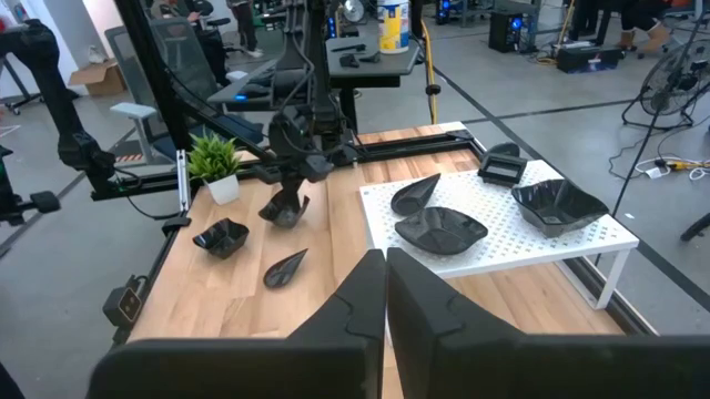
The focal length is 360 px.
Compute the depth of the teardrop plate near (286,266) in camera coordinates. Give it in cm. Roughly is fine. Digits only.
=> 63
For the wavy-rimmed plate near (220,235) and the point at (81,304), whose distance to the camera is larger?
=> point at (81,304)
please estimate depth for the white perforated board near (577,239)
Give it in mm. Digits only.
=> 448
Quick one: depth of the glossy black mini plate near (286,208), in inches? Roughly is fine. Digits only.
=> 30
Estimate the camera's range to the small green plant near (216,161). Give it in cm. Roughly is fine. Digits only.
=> 79
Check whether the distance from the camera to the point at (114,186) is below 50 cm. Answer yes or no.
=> no
